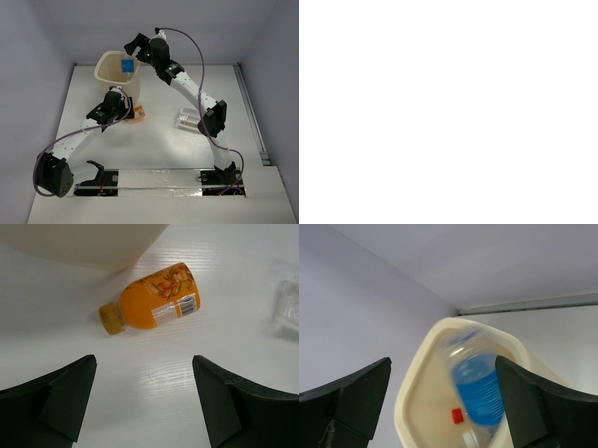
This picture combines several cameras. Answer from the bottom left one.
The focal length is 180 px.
Is the separation between the bin near (84, 242) and the camera under 44 centimetres? Return JSON.
=> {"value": true}
Give me the range from the camera to the orange bottle near (157, 301). (in cm) Return JSON.
=> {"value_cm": 19.6}
what is distance of point (153, 283) to the camera
(in cm) Return JSON.
=> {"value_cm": 19.9}
